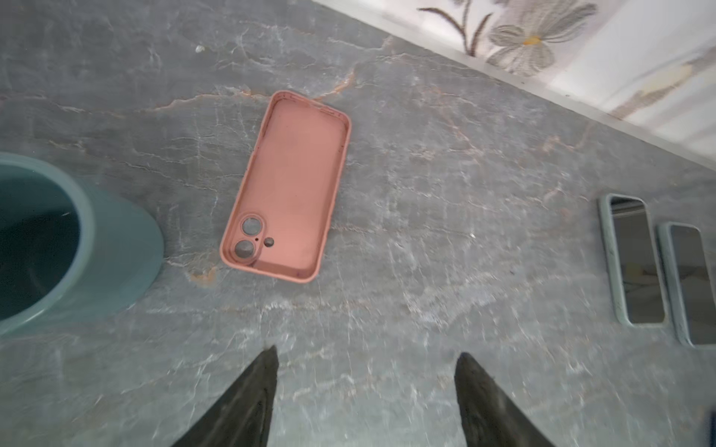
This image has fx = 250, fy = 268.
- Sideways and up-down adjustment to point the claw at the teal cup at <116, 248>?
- 12.9 centimetres left and 1.7 centimetres up.
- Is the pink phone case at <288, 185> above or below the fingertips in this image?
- Above.
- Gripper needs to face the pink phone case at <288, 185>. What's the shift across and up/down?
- 6.5 centimetres left and 1.6 centimetres up.
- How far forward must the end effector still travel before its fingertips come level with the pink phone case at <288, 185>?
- 14.4 centimetres.
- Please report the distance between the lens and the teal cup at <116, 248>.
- 13.0 centimetres.
